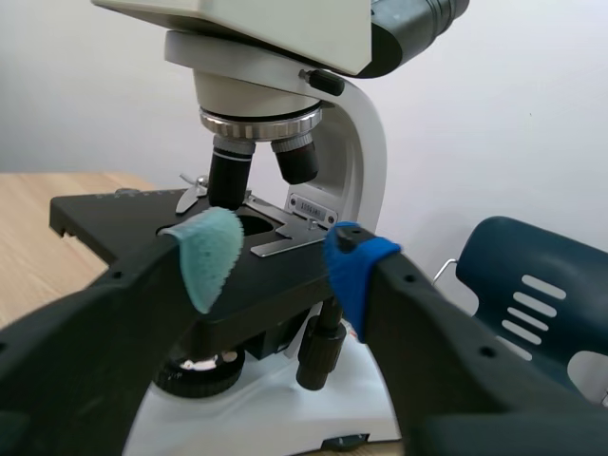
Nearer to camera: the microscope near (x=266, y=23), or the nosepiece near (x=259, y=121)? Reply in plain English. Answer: That would be the microscope.
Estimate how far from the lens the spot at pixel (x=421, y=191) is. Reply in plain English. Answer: Roughly 112.1 centimeters.
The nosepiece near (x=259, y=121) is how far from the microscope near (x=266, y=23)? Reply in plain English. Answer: Best guess: 5.0 centimeters.
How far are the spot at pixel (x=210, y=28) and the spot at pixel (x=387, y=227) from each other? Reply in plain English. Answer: My estimate is 107.4 centimeters.
